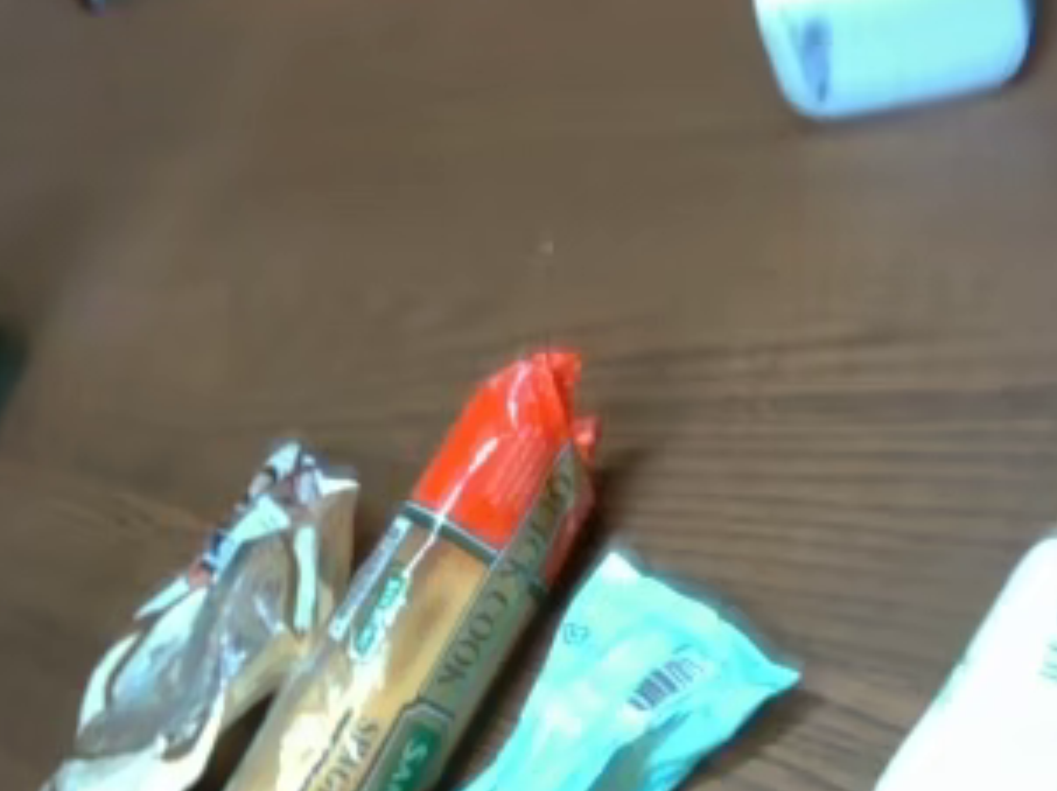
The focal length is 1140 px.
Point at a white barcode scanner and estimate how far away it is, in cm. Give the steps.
Pixel: (890, 8)
Endpoints: (761, 26), (1030, 26)
Apparent size = 1030 − 761 = 269 px
Physical size ≈ 9.1 cm
Distance from the camera = focal length × physical size ÷ apparent size = 1140 × 9.1 ÷ 269 = 38.6 cm
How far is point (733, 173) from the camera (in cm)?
45.2
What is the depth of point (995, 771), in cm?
26.5
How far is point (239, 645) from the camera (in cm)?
40.9
